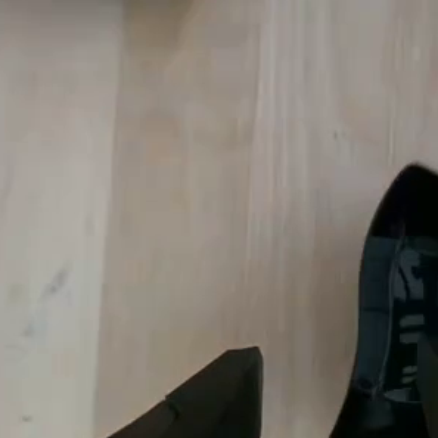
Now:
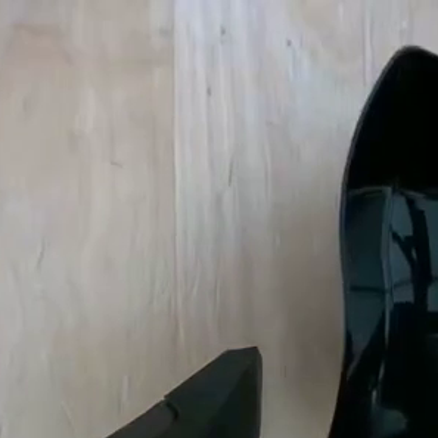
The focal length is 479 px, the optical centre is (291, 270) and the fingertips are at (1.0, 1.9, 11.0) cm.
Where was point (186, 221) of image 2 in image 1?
[253, 255]
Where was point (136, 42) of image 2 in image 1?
[227, 132]
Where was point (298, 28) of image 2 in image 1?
[342, 126]
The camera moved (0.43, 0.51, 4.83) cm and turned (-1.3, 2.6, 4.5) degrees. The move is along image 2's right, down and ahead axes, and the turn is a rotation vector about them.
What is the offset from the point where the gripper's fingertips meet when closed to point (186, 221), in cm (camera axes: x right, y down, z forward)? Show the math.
In image 1: (253, 255)
Lens distortion: small
With the camera's turn undone = (253, 255) rotated by (1.3, -2.6, -4.5) degrees = (230, 248)
Shift in x = 230 - 186 = 44 px
Pixels from centre = 230 - 291 = -61 px
Depth = (focal length * move right - pixels from centre * move ahead) / shift = (479 * 0.43 - (-61) * 4.83) / 44 = (205.97 - (-294.63)) / 44 = 500.6 / 44 = 11.4 cm
Right of the camera = (x - centre x) * depth / focal length = (186 - 291) * 11.4 / 479 = -2.5 cm
Down from the camera = (y - centre y) * depth / focal length = (221 - 270) * 11.4 / 479 = -1.2 cm
From the fingertips = (right, down, depth) - fingertips = (-2.5, -1.2, 11.4) - (1.0, 1.9, 11.0) = (-3.5, -3.1, 0.4) cm
Between the fingers? no
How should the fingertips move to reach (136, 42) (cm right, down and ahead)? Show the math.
In image 1: (227, 132)
Lens distortion: small
With the camera's turn undone = (227, 132) rotated by (1.3, -2.6, -4.5) degrees = (193, 125)
Shift in y = 125 - 42 = 83 px
Pixels from centre = 125 - 270 = -145 px
Depth = (focal length * move down - pixels from centre * move ahead) / shift = (479 * 0.51 - (-145) * 4.83) / 83 = (244.29 - (-700.35)) / 83 = 944.64 / 83 = 11.4 cm
Right of the camera = (x - centre x) * depth / focal length = (136 - 291) * 11.4 / 479 = -3.7 cm
Down from the camera = (y - centre y) * depth / focal length = (42 - 270) * 11.4 / 479 = -5.4 cm
From the fingertips = (right, down, depth) - fingertips = (-3.7, -5.4, 11.4) - (1.0, 1.9, 11.0) = (-4.7, -7.3, 0.4) cm
Between the fingers? no
